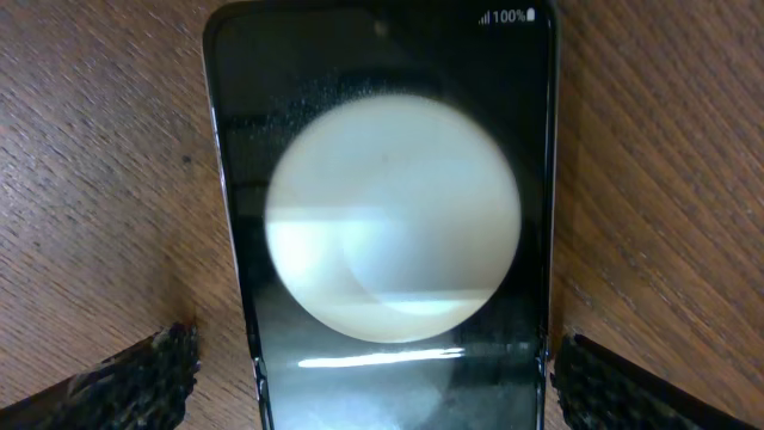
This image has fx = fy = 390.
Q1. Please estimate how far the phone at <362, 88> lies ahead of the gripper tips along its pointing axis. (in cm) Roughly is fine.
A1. 2 centimetres

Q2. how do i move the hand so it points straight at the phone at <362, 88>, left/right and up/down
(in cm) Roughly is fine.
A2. Left by 0 centimetres; up by 6 centimetres

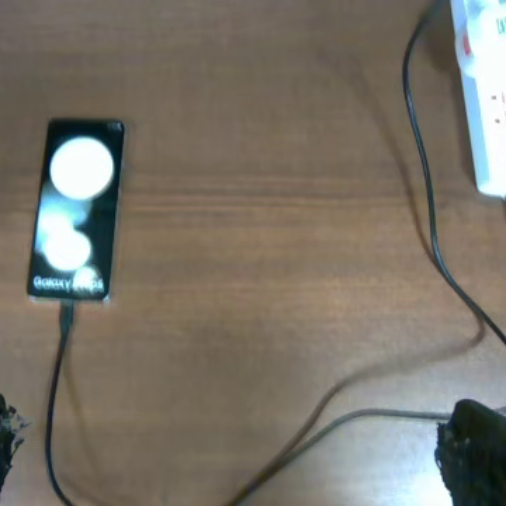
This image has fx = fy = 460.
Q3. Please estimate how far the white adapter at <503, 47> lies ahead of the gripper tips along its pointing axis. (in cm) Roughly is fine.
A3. 35 centimetres

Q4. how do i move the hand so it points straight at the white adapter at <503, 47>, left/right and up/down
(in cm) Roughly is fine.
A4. Right by 23 centimetres; up by 7 centimetres

